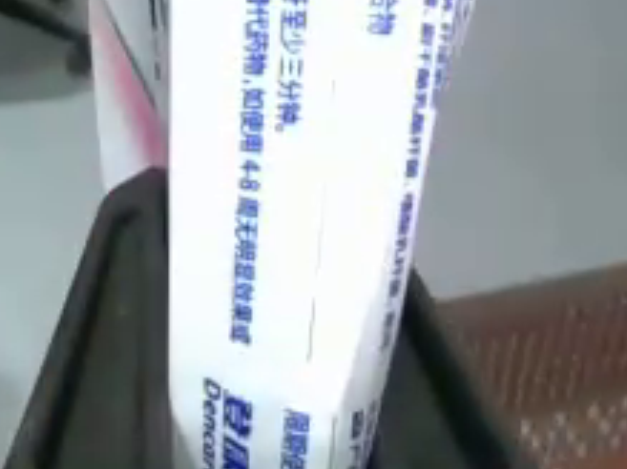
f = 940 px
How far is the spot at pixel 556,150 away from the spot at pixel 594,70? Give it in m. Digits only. 0.309
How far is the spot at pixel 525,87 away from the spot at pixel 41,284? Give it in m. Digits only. 1.205
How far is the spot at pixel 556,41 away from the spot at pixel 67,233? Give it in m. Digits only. 1.296
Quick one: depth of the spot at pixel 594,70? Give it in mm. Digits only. 2321
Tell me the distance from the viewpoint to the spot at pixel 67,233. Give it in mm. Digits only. 1768
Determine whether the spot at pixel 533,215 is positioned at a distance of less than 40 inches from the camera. No.
